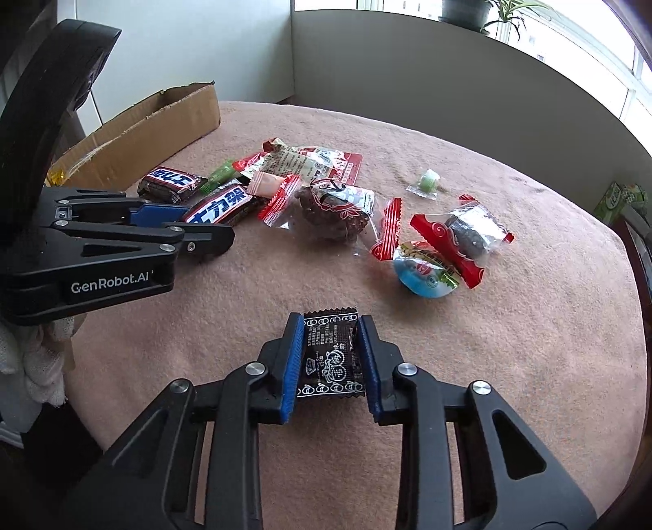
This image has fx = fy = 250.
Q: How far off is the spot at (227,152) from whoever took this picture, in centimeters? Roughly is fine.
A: 24 centimeters or so.
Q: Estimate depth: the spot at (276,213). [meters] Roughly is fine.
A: I'd estimate 0.15 meters.
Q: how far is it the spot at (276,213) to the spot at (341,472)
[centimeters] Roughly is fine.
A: About 15 centimeters, straight-line.
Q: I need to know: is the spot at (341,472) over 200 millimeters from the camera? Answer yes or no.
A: No.
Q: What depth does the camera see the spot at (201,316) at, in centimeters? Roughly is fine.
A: Approximately 13 centimeters.
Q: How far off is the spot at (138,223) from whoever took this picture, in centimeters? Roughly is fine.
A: About 13 centimeters from the camera.
